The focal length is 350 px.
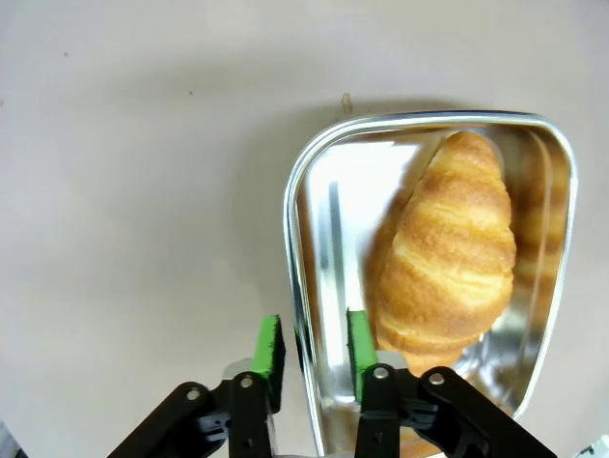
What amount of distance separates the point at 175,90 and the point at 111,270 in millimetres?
99

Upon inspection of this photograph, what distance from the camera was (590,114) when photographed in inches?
6.65

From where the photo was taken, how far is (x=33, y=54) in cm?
12.8

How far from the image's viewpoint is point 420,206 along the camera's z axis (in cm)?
14.9

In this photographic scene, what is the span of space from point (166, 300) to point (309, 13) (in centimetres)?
16.2

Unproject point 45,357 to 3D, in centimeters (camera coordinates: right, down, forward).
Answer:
(-17.6, 8.6, 18.1)

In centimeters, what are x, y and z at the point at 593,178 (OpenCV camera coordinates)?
(20.1, -3.6, 18.3)

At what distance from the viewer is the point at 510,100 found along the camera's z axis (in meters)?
0.162

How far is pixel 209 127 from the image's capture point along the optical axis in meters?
0.153

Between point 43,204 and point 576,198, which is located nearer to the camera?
point 43,204

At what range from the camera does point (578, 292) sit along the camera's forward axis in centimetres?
21.3

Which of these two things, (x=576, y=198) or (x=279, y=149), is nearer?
(x=279, y=149)

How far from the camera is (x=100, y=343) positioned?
7.14 inches

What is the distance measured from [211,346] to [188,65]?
0.149m

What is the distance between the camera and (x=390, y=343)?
0.531 ft

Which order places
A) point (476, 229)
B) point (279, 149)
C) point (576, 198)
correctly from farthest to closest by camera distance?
1. point (576, 198)
2. point (279, 149)
3. point (476, 229)

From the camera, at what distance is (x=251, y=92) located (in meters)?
0.150

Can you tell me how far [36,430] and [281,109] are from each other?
12.74 inches

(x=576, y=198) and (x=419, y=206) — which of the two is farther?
(x=576, y=198)

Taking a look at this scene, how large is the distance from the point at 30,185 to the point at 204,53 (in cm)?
11.8

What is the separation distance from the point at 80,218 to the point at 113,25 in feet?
0.327

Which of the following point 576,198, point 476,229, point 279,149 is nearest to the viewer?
point 476,229

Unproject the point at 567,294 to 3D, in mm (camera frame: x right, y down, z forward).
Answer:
(202, 49, 211)
